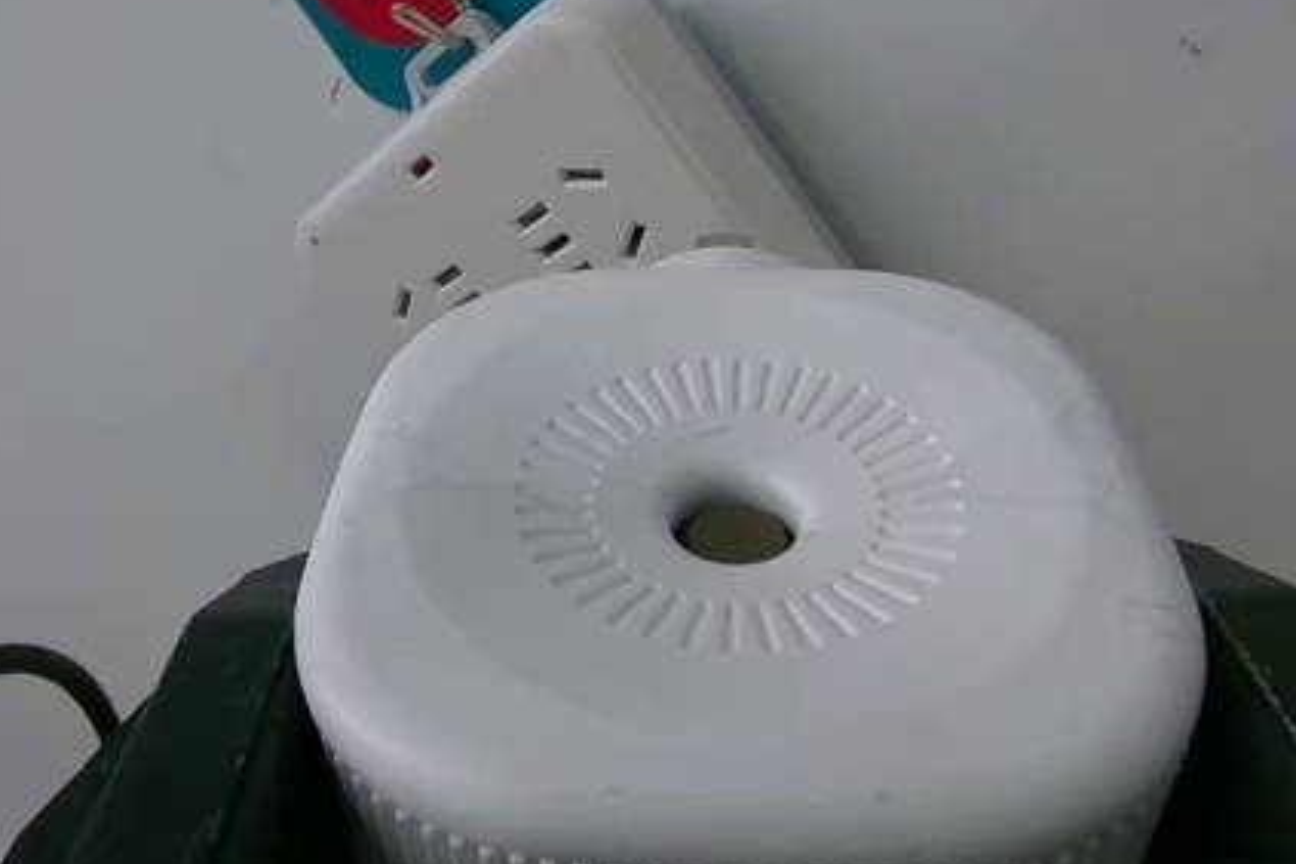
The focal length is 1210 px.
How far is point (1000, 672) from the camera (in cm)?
6.7
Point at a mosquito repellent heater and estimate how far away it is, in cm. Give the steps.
Location: (752, 654)
Opposite edges: (303, 682), (1188, 731)
Apparent size = √((1188 − 303)² + (731 − 682)²) = 886 px
Actual size ≈ 4.9 cm
Depth = focal length × actual size ÷ apparent size = 1210 × 4.9 ÷ 886 = 6.7 cm
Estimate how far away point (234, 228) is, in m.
0.30
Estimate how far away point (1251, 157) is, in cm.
18.3
